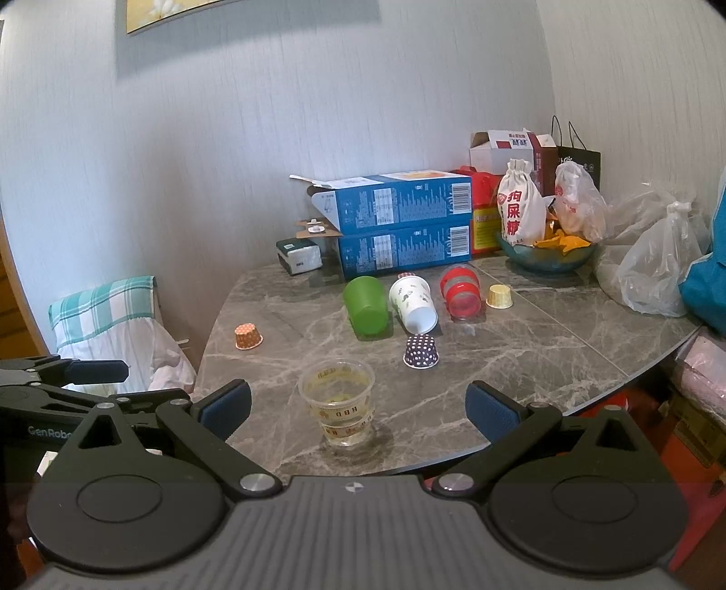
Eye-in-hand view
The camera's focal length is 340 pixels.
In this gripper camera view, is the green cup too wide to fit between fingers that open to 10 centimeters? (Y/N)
N
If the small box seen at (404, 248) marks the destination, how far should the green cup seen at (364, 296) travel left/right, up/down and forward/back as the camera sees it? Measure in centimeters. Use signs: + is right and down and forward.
(+9.3, -11.1, +21.6)
